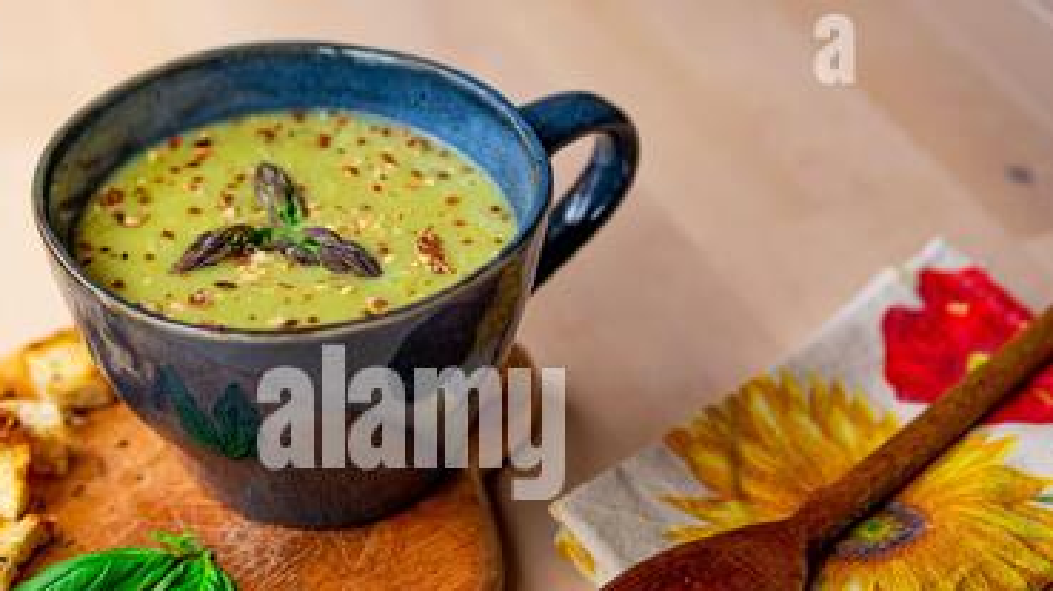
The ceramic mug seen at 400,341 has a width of 11.0 centimeters.
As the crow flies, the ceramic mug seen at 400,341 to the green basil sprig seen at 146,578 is 8.5 centimeters.
